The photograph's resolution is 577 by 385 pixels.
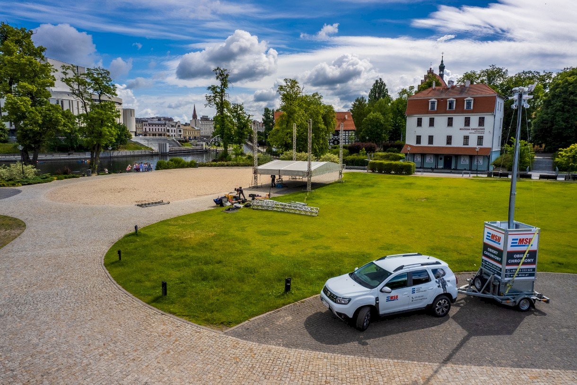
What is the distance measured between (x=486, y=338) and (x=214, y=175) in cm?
3890

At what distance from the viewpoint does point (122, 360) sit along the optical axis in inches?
335

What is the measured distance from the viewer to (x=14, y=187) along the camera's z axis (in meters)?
32.8

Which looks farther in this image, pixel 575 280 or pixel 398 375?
pixel 575 280

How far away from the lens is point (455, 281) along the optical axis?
11180 millimetres

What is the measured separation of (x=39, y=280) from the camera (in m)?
13.0

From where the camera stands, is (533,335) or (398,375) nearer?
(398,375)

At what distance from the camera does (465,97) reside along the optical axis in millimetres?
52844

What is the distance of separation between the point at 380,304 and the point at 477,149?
49.1m

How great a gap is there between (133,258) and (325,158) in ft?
120

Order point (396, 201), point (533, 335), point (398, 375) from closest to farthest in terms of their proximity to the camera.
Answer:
point (398, 375) < point (533, 335) < point (396, 201)

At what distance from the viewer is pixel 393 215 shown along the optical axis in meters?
24.0

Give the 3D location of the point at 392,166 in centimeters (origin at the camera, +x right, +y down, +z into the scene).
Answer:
(1443, -353, 4747)

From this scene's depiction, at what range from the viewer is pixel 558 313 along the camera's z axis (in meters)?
11.0

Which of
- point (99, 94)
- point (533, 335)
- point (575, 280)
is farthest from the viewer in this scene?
point (99, 94)

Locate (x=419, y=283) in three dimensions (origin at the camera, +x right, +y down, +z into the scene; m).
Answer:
(4.04, 2.80, 10.59)

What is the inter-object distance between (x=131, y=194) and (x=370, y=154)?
47.4m

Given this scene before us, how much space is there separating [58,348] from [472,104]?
58.0 metres

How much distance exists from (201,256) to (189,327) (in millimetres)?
5507

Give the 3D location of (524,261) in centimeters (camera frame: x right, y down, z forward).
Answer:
(776, 225, 1127)

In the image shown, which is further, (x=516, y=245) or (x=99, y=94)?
(x=99, y=94)

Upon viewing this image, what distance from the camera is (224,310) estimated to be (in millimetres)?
10875

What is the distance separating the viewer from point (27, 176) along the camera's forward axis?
119 ft
